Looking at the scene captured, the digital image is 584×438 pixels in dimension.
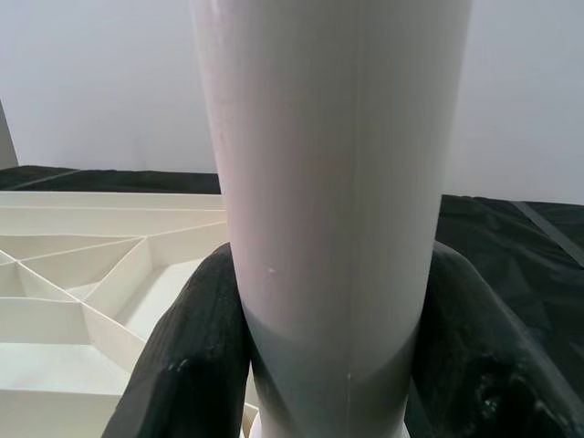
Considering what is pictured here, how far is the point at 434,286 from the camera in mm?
64

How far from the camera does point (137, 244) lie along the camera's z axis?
1.040ft

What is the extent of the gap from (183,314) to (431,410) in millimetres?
46

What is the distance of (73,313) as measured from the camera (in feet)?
0.772

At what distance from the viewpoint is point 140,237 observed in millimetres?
321

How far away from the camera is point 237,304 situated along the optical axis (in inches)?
2.55

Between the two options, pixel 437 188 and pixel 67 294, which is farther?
pixel 67 294

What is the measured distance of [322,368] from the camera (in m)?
0.062

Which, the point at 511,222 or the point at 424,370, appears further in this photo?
the point at 511,222

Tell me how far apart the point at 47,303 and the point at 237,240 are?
235 mm

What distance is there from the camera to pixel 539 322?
0.888 ft

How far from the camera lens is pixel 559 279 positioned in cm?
33.2

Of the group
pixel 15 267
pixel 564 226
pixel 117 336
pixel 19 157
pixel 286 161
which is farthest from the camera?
pixel 19 157

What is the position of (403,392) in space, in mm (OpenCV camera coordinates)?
(23, 35, 73)

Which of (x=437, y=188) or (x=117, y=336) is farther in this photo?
(x=117, y=336)

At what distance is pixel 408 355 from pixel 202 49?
0.205 feet

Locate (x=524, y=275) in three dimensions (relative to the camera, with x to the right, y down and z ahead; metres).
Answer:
(0.218, 0.055, 0.339)

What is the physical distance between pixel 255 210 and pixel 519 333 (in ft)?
0.147

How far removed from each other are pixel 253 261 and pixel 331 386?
0.086 feet

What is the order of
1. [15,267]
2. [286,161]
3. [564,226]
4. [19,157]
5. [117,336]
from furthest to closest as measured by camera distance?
[19,157] > [564,226] > [15,267] > [117,336] > [286,161]

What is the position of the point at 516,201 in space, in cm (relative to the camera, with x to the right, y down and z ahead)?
(33.6, -2.2, 54.2)

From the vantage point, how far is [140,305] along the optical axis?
0.275 m
